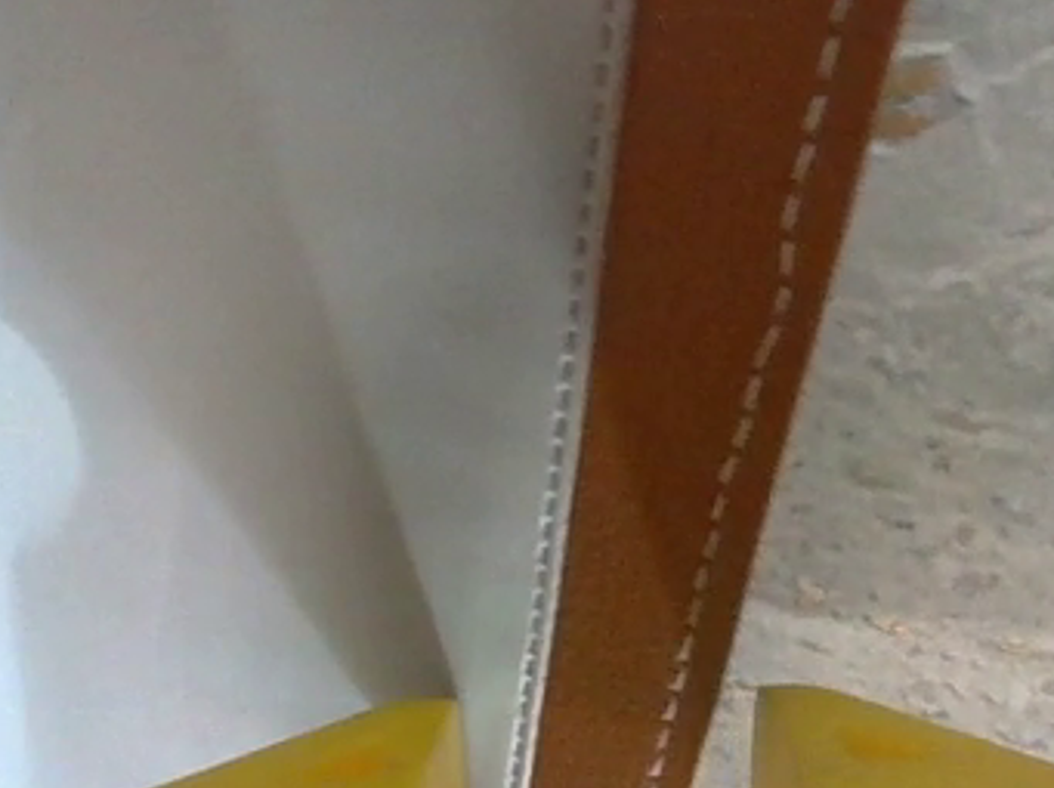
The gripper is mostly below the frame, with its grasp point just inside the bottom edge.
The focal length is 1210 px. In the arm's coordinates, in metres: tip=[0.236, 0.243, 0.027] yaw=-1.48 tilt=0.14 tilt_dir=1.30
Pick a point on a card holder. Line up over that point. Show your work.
Card holder: pixel (718, 171)
Going straight down, the gripper lands at: (611, 752)
Error right in the image ≈ 0.007 m
Error up in the image ≈ 0.049 m
Image right, in the arm's axes = (cos(yaw), sin(yaw)) = (cos(-1.48), sin(-1.48)) = (0.091, -0.996)
Image up, in the arm's axes = (-sin(yaw), cos(yaw)) = (0.996, 0.091)
Move = error right · image right + error up · image up = 0.007 · (0.091, -0.996) + 0.049 · (0.996, 0.091) = (0.049, -0.003) m
New position = tip + move = (0.236, 0.243) + (0.049, -0.003) = (0.285, 0.240) m
Length of the move = √(0.049² + (-0.003)²) = 0.049 m
Lined up before moving (within 0.02 m)? 0.049 ≥ 0.02, so no
